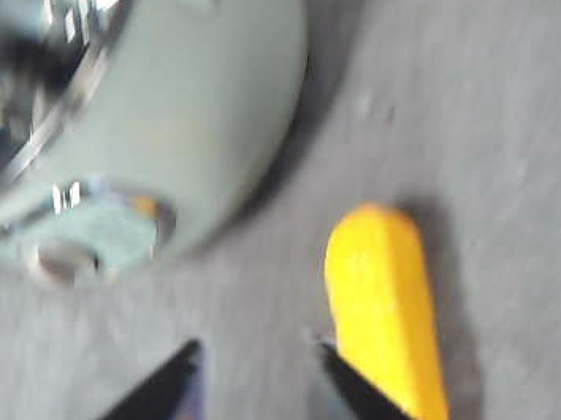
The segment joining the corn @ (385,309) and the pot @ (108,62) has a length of 6 inches.
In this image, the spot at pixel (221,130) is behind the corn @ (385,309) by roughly 2 inches.
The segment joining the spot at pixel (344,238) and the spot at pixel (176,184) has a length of 4 inches.
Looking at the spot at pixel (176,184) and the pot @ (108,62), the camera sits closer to the pot @ (108,62).
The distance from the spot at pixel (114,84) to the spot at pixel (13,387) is 12 inches.
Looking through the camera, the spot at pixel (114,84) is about 12 inches away.
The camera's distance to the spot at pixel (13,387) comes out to 20 inches.
